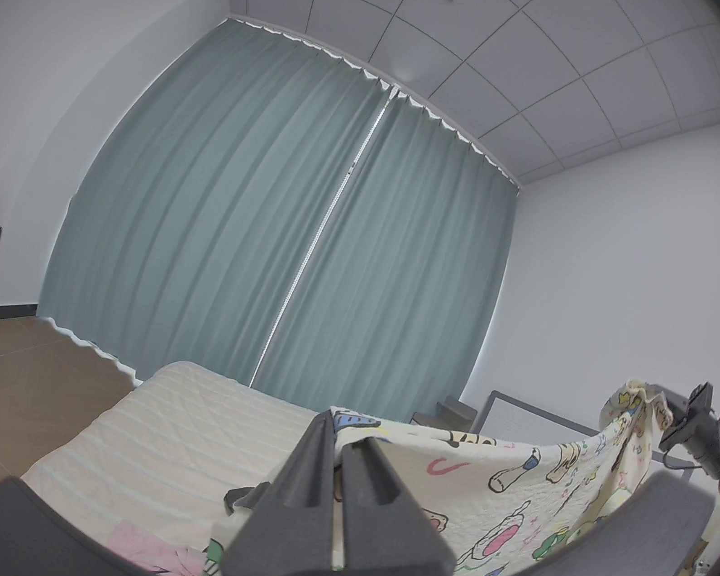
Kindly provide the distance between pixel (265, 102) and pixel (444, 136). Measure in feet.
about 4.9 feet
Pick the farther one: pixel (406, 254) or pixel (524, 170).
pixel (524, 170)
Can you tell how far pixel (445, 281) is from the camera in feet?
about 5.8 feet
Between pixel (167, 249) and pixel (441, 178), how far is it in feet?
about 6.7 feet
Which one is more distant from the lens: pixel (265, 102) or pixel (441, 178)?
pixel (441, 178)
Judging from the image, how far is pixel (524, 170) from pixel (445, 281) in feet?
about 5.0 feet
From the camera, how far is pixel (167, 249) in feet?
about 3.6 feet
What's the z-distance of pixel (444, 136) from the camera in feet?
about 6.0 feet
